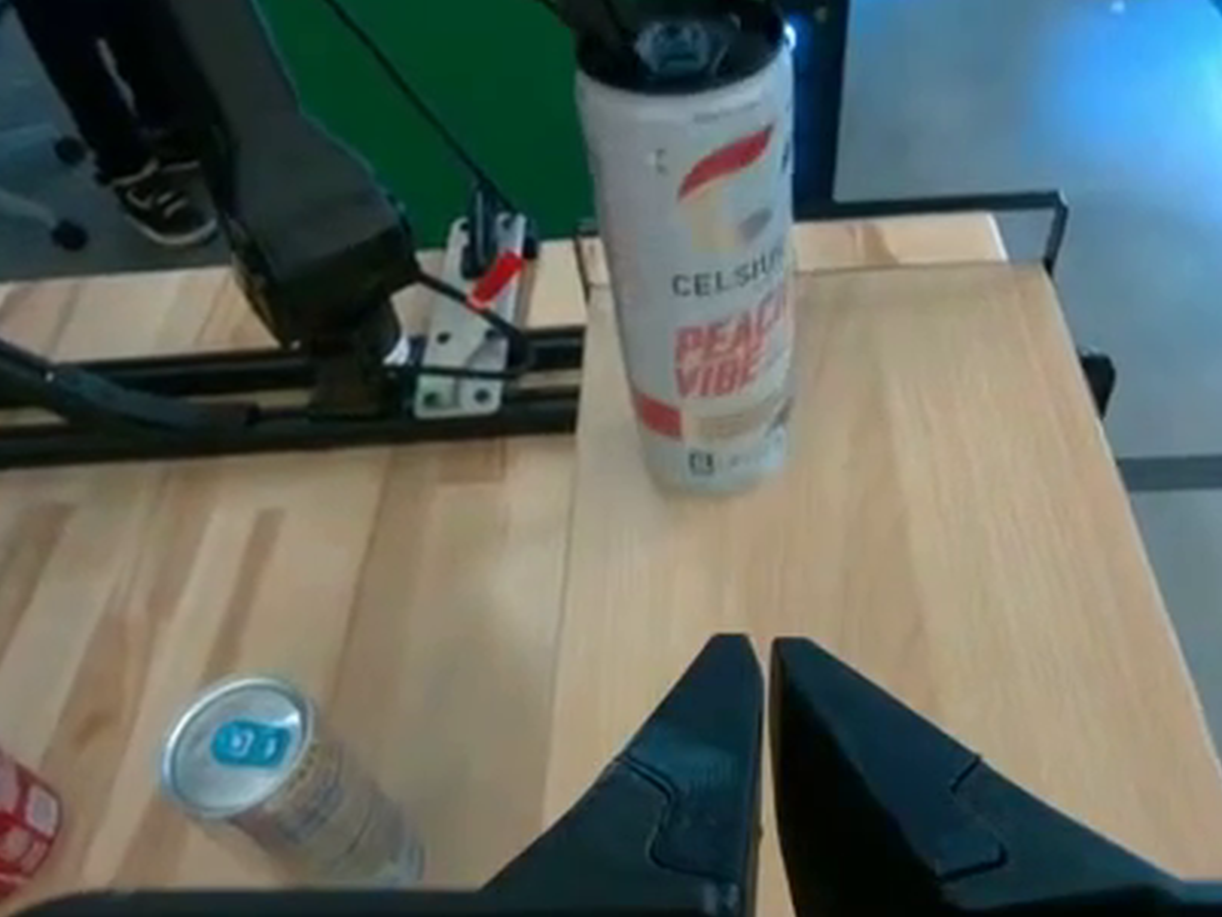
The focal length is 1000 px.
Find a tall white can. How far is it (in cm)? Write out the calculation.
Location: (690, 251)
Edge pixels: (601, 240), (790, 240)
Span in the image = 790 - 601 = 189 px
True span ~ 5.8 cm
Distance = focal length * true span / span in the image = 1000 * 5.8 / 189 = 30.7 cm
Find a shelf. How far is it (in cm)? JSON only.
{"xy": [940, 501], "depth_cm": 35.0}
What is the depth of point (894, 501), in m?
0.352
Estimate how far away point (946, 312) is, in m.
0.412
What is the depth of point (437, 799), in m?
0.451
